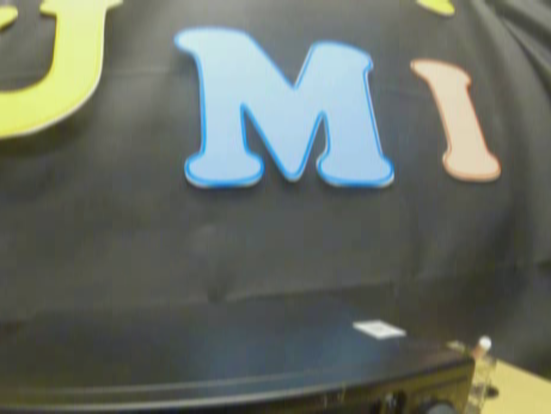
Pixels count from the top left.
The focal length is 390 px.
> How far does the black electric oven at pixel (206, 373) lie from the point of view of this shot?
around 20.6 centimeters
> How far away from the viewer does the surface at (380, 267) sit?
around 63.0 centimeters
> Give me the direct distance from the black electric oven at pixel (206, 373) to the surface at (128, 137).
around 43.3 centimeters
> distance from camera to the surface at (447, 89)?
around 79.3 centimeters
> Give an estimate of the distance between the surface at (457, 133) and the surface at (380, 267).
around 40.2 centimeters
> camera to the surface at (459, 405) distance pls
around 22.6 centimeters
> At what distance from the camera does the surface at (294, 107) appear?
around 63.1 centimeters
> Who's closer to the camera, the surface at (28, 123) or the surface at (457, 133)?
the surface at (28, 123)
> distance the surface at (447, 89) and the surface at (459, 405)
around 78.4 centimeters
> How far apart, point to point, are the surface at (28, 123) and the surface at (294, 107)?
around 41.8 centimeters
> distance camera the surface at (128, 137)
around 52.7 centimeters
